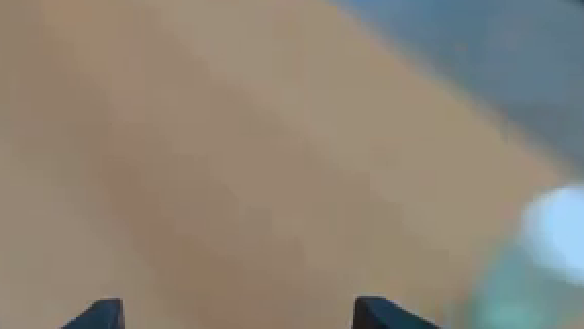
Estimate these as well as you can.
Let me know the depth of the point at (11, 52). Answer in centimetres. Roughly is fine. 27
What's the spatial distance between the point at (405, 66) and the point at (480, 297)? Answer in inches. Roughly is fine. 4
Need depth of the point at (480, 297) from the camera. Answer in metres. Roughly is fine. 0.22
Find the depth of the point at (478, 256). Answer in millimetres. 239
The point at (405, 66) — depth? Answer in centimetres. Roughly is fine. 28
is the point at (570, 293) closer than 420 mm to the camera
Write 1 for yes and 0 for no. 1
